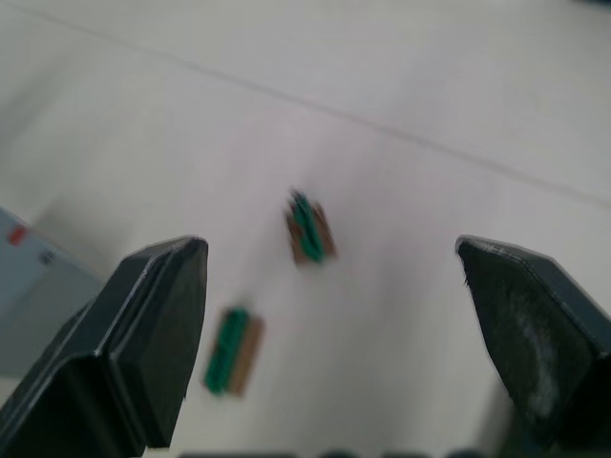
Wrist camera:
> Which one's further back, point (232, 312) or point (347, 117)?
Point (347, 117) is the farther one.
> Which one's further back, point (502, 284) or point (461, 173)?
Point (461, 173) is the farther one.
> Which one's further back, point (47, 252) or point (362, 133)?
Point (362, 133) is the farther one.
> How far from the camera would you say point (480, 273) is?
3.6 inches.
> Give an estimate of the distance between point (47, 252) and point (232, 312).
Close to 4.1 inches.
